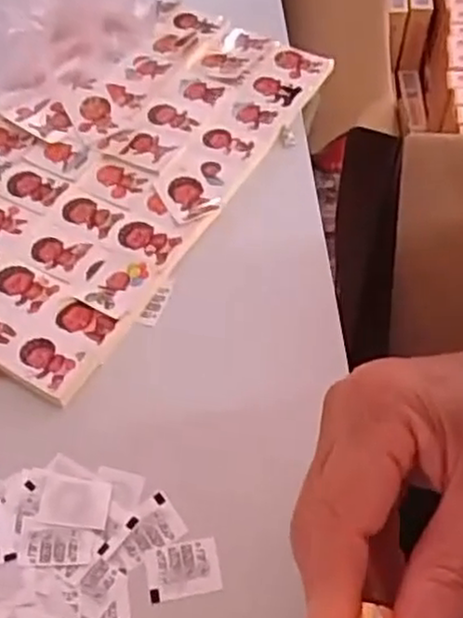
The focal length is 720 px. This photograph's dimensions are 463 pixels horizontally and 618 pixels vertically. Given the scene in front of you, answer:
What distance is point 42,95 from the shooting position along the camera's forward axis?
0.465 m

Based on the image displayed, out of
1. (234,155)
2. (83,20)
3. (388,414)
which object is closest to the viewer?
(388,414)

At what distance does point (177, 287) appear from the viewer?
1.286 feet

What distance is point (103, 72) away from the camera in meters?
0.479

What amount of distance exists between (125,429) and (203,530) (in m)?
0.063

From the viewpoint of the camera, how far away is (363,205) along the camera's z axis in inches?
20.67

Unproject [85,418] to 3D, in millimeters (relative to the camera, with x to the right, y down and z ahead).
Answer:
(-72, 54, 348)

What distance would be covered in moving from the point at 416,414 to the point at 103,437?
17.8 centimetres

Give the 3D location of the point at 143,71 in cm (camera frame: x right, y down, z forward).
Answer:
(-5.9, -15.8, 48.3)

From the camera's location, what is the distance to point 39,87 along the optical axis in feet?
1.531

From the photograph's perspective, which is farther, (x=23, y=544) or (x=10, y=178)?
(x=10, y=178)

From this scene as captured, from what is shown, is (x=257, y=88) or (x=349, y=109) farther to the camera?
(x=349, y=109)

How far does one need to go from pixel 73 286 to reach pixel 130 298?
33 millimetres

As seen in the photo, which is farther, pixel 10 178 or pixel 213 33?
pixel 213 33

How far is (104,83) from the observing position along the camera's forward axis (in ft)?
1.553

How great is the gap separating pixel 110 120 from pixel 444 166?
22.1 centimetres

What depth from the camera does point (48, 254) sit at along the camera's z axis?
39.8cm

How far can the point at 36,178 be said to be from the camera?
42.6 cm

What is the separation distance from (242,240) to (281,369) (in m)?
0.080

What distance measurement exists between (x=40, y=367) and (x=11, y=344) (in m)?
0.021

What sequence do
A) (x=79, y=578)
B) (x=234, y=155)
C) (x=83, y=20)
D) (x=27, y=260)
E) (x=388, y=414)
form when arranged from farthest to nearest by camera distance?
(x=83, y=20)
(x=234, y=155)
(x=27, y=260)
(x=79, y=578)
(x=388, y=414)

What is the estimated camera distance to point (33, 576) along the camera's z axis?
0.988ft

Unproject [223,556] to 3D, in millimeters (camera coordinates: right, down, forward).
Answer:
(-4, 109, 313)
